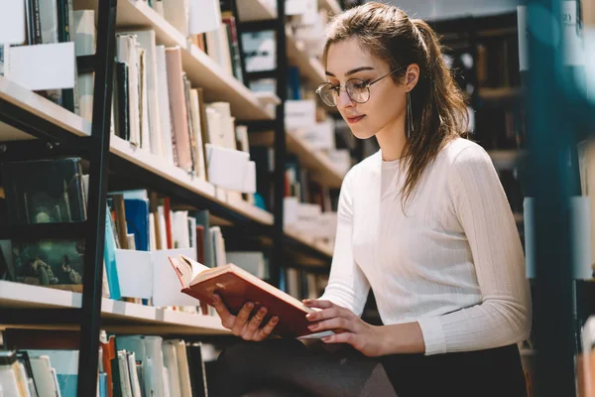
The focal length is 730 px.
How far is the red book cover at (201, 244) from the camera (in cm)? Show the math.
Edge pixels: (200, 225), (200, 263)
Real span ≈ 11.0 cm
Span in pixels = 263 - 225 = 38 px
Distance from the camera = focal length * real span / span in pixels = 730 * 11.0 / 38 = 211.3 cm
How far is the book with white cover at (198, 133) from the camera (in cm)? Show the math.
Edge pixels: (193, 88), (200, 178)
Real span ≈ 26.5 cm
Span in pixels = sqrt((200 - 193)^2 + (178 - 88)^2) = 90 px
Distance from the camera = focal length * real span / span in pixels = 730 * 26.5 / 90 = 214.9 cm
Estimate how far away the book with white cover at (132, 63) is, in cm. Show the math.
Edge pixels: (128, 33), (131, 143)
Real span ≈ 26.2 cm
Span in pixels = sqrt((131 - 128)^2 + (143 - 33)^2) = 110 px
Distance from the camera = focal length * real span / span in pixels = 730 * 26.2 / 110 = 173.9 cm
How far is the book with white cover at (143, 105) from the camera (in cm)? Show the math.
Edge pixels: (143, 48), (144, 150)
Real span ≈ 25.2 cm
Span in pixels = sqrt((144 - 143)^2 + (150 - 48)^2) = 102 px
Distance from the camera = focal length * real span / span in pixels = 730 * 25.2 / 102 = 180.4 cm
